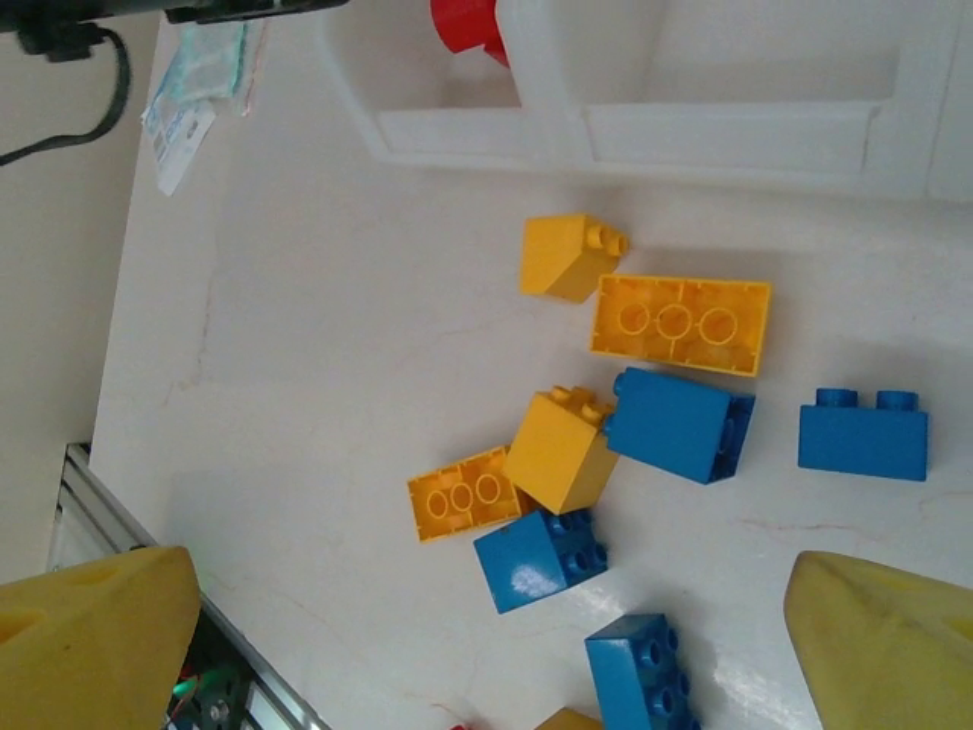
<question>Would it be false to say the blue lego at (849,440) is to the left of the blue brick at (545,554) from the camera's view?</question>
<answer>yes</answer>
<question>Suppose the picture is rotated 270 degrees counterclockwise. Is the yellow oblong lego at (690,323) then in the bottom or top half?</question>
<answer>bottom</answer>
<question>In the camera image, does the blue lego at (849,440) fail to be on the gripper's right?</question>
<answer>no</answer>
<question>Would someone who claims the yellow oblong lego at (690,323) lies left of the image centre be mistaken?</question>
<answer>yes</answer>
